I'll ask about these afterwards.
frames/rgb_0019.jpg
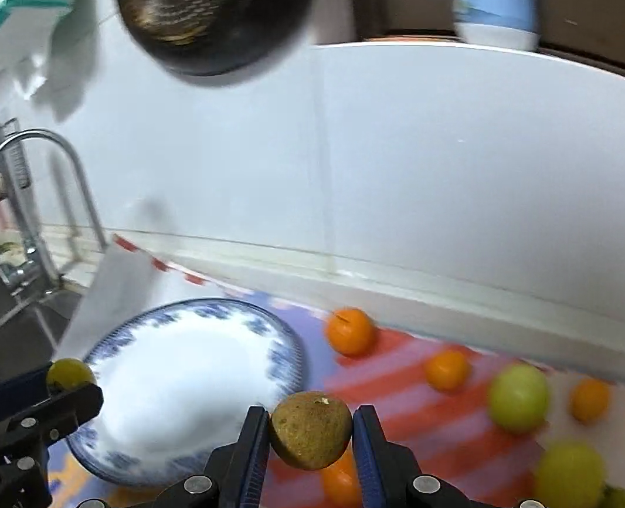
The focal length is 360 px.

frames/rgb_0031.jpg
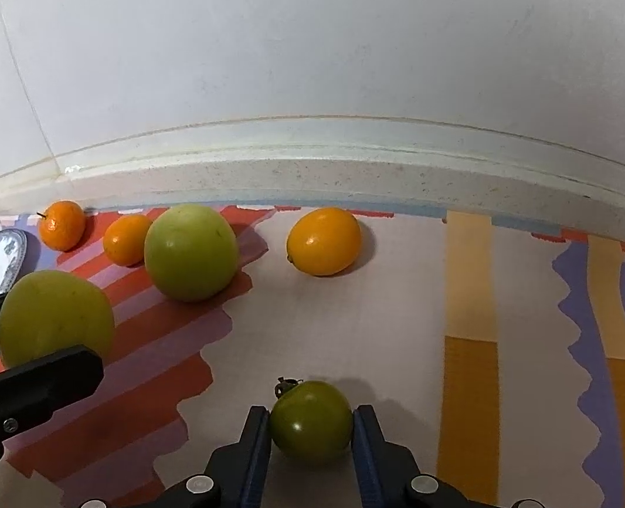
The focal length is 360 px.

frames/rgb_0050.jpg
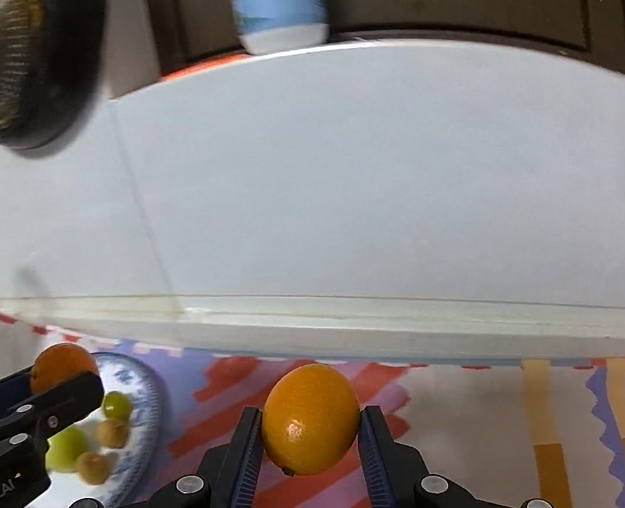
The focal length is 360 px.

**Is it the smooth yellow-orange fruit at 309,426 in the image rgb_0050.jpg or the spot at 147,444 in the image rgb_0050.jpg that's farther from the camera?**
the spot at 147,444 in the image rgb_0050.jpg

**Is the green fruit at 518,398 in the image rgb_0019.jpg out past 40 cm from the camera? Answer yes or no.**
no

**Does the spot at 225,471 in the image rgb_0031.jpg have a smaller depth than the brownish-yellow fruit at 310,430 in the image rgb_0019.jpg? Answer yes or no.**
yes

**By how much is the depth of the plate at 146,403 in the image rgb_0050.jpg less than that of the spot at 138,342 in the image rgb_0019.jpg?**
5.8 cm

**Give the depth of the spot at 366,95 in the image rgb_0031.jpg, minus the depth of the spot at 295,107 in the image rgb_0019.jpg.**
-10.4 cm

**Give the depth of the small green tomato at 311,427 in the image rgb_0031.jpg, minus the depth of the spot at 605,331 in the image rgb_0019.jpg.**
-12.1 cm

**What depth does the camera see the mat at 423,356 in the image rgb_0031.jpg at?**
about 14.4 cm

